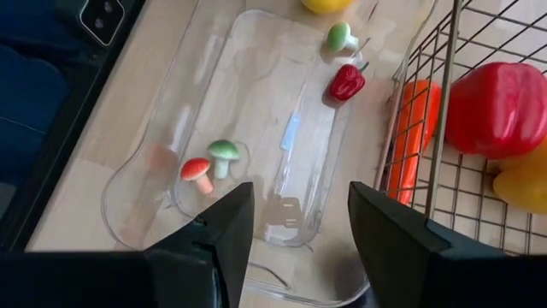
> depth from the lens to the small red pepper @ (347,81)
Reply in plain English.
Its depth is about 27.0 cm.
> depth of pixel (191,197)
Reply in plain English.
Its depth is about 26.2 cm.
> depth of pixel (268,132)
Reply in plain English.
Its depth is about 28.0 cm.
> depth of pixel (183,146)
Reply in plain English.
Its depth is about 26.8 cm.
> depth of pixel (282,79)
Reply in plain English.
Its depth is about 29.1 cm.
